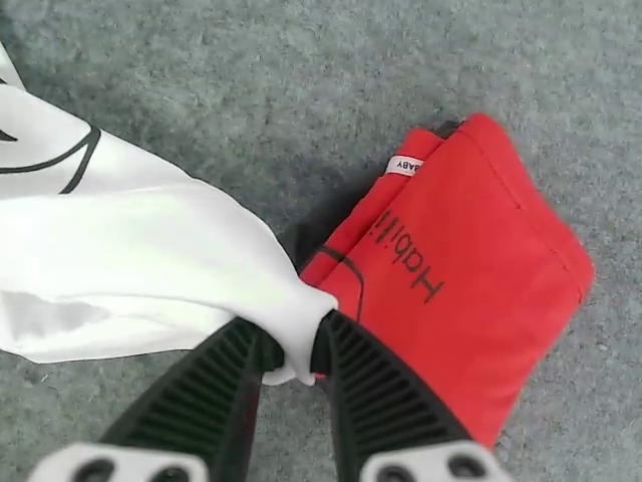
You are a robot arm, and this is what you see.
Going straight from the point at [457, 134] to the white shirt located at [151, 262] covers 188 mm.
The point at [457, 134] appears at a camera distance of 254 mm.
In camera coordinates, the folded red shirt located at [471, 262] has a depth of 270 mm.
